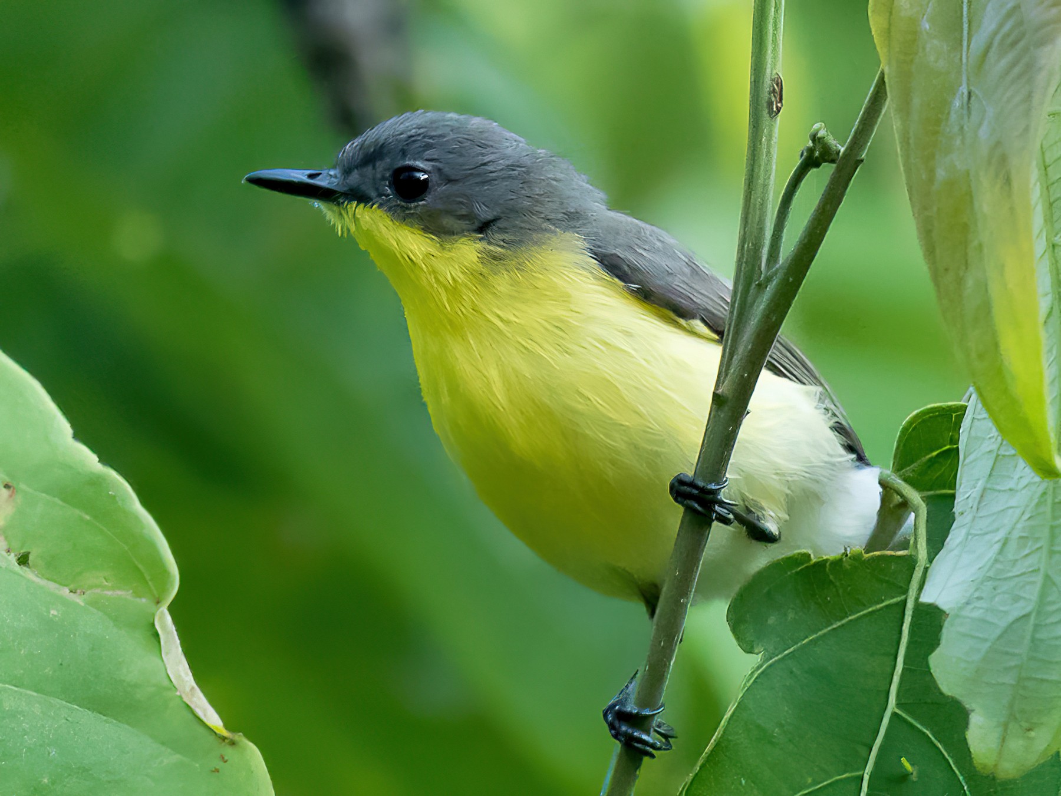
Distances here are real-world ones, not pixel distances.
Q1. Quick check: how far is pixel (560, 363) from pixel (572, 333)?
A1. roughly 0.003 meters

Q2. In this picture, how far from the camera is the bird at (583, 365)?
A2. roughly 0.106 meters

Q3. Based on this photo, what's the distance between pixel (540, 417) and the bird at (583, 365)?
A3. roughly 0.005 meters

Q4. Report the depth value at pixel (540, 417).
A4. roughly 0.106 meters

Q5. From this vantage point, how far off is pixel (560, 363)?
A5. roughly 0.106 meters

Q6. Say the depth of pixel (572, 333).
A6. roughly 0.108 meters

